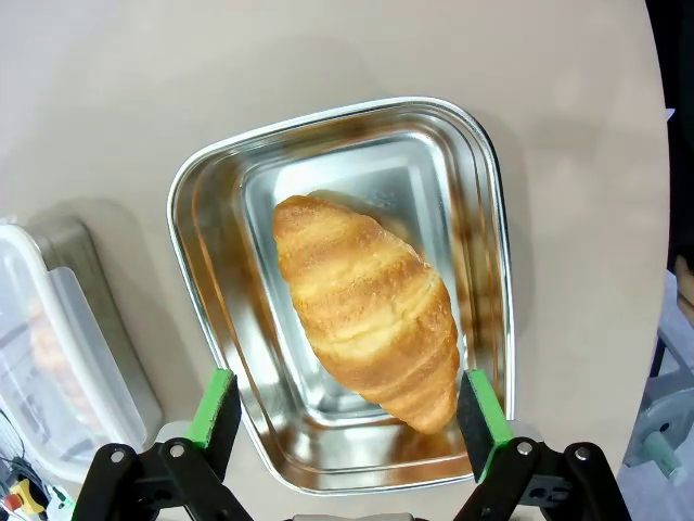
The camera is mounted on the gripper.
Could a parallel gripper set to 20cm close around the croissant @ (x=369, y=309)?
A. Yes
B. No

A

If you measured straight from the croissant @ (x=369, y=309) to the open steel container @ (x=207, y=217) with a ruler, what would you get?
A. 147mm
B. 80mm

B

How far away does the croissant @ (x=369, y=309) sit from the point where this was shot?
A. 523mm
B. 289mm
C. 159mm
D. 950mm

C

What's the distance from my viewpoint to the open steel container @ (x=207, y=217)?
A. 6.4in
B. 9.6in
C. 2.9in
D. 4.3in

A

